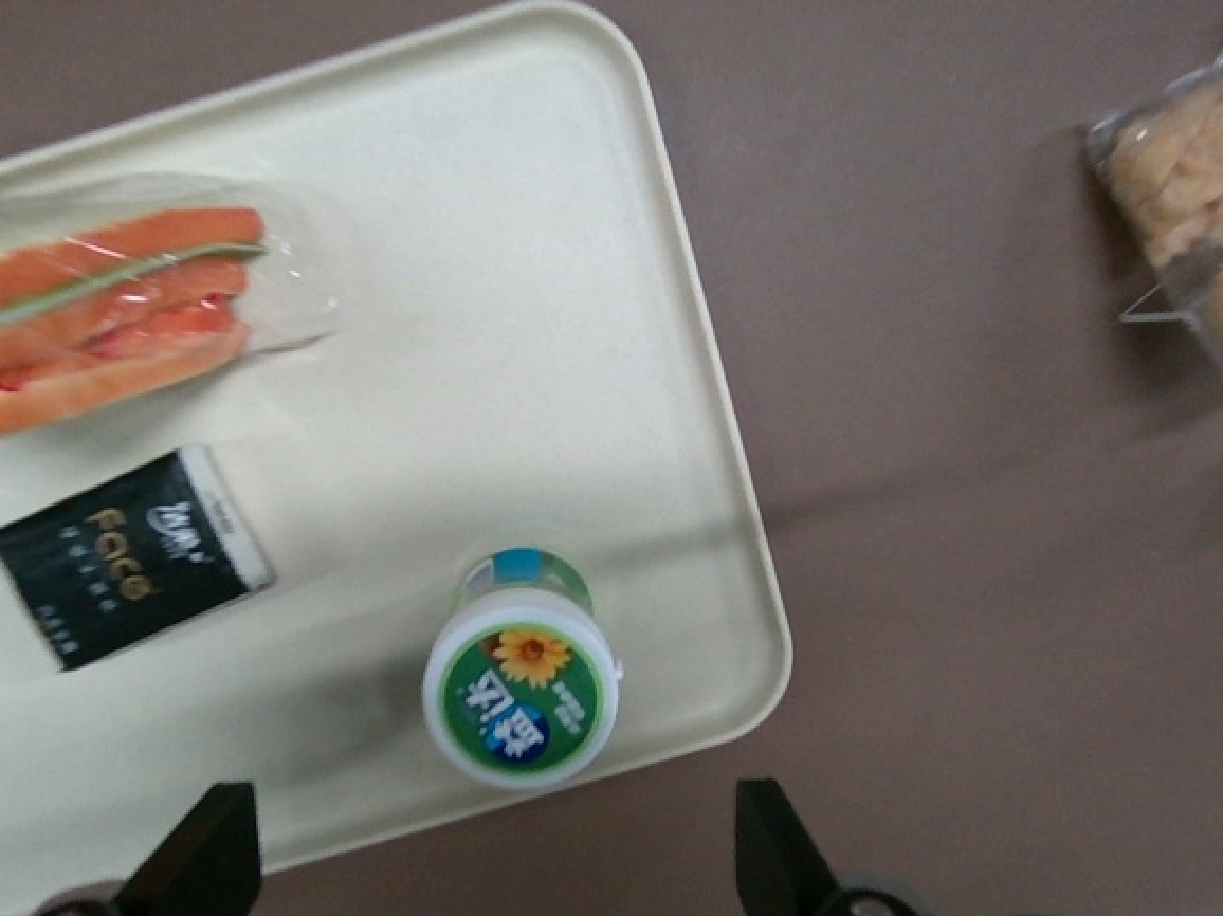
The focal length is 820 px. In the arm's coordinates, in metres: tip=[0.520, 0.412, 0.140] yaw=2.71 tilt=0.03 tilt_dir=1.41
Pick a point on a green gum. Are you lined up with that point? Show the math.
Green gum: pixel (519, 686)
Where the gripper would land: (519, 663)
Error right in the picture ≈ 0.000 m
Error up in the picture ≈ -0.008 m
Picture right, in the arm's axes = (cos(yaw), sin(yaw)) = (cos(2.71), sin(2.71)) = (-0.908, 0.418)
Picture up, in the arm's axes = (-sin(yaw), cos(yaw)) = (-0.418, -0.908)
Move = error right × picture right + error up × picture up = 0.000 × (-0.908, 0.418) + (-0.008) × (-0.418, -0.908) = (0.003, 0.007) m
Target = tip + move = (0.520, 0.412) + (0.003, 0.007) = (0.523, 0.419) m
Length of the move = √(0.003² + 0.007²) = 0.008 m
Lined up (within 0.02 m)? 0.008 < 0.02, so yes
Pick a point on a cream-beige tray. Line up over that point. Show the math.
Cream-beige tray: pixel (504, 320)
Where the gripper would land: (519, 663)
Error right in the picture ≈ -0.005 m
Error up in the picture ≈ 0.098 m
Picture right, in the arm's axes = (cos(yaw), sin(yaw)) = (cos(2.71), sin(2.71)) = (-0.908, 0.418)
Picture up, in the arm's axes = (-sin(yaw), cos(yaw)) = (-0.418, -0.908)
Move = error right × picture right + error up × picture up = -0.005 × (-0.908, 0.418) + 0.098 × (-0.418, -0.908) = (-0.036, -0.091) m
Target = tip + move = (0.520, 0.412) + (-0.036, -0.091) = (0.484, 0.321) m
Length of the move = √((-0.036)² + (-0.091)²) = 0.098 m
Lined up already (within 0.02 m)? 0.098 ≥ 0.02, so no
